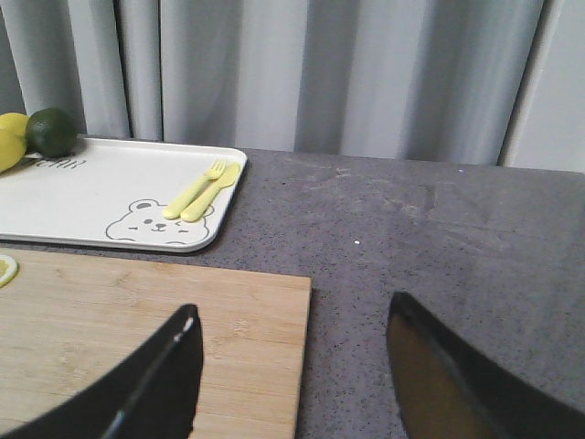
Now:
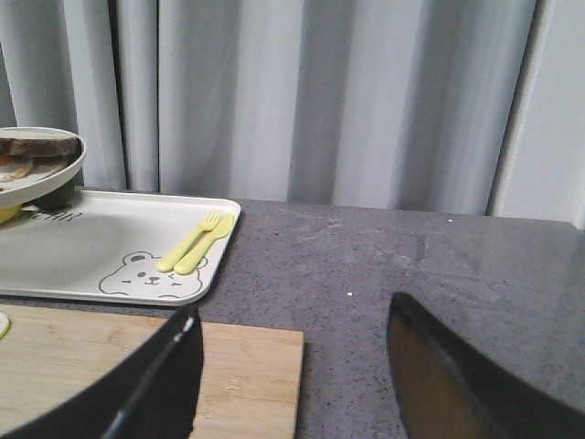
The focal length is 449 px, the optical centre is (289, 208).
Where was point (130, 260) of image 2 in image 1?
[136, 207]
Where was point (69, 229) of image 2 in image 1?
[74, 176]
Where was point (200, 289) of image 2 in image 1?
[207, 236]
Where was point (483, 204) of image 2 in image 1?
[495, 153]
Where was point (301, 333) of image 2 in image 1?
[308, 279]
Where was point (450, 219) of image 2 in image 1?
[460, 170]
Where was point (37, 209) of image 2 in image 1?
[40, 157]
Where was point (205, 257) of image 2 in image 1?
[211, 205]
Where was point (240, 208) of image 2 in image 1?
[246, 157]
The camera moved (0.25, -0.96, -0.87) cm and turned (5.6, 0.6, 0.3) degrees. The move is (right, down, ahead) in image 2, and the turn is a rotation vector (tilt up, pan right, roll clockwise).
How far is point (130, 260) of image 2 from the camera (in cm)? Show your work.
In image 1: (136, 207)
Lens distortion: small
Without the rotation = (136, 207) rotated by (-5.6, -0.6, -0.3) degrees = (130, 252)
Disparity in y = 252 - 260 = -8 px, too small to triangulate
Estimated depth: about 55.5 cm
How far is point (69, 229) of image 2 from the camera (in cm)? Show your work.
In image 1: (74, 176)
Lens distortion: small
Without the rotation = (74, 176) rotated by (-5.6, -0.6, -0.3) degrees = (69, 221)
Disparity in y = 221 - 229 = -8 px, too small to triangulate
Estimated depth: about 62.1 cm
